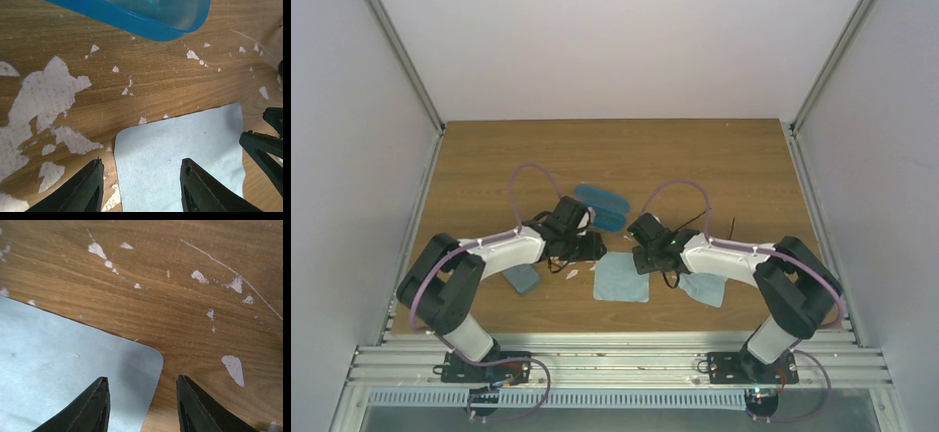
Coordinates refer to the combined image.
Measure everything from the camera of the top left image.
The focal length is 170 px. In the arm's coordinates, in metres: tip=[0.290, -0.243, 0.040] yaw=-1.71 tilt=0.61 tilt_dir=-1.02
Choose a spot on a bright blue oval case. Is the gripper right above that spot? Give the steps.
Bright blue oval case: pixel (146, 18)
Where the gripper would land: (122, 154)
Offset right in the picture ≈ 0.005 m
Offset up in the picture ≈ 0.082 m
Picture right, in the arm's axes = (cos(yaw), sin(yaw)) = (cos(-1.71), sin(-1.71)) = (-0.139, -0.990)
Picture up, in the arm's axes = (-sin(yaw), cos(yaw)) = (0.990, -0.139)
Move = offset right × picture right + offset up × picture up = 0.005 × (-0.139, -0.990) + 0.082 × (0.990, -0.139) = (0.080, -0.016) m
New position = tip + move = (0.290, -0.243) + (0.080, -0.016) = (0.370, -0.259) m
Length of the move = √(0.080² + (-0.016)²) = 0.082 m
Lined up (within 0.02 m)? 0.082 ≥ 0.02, so no
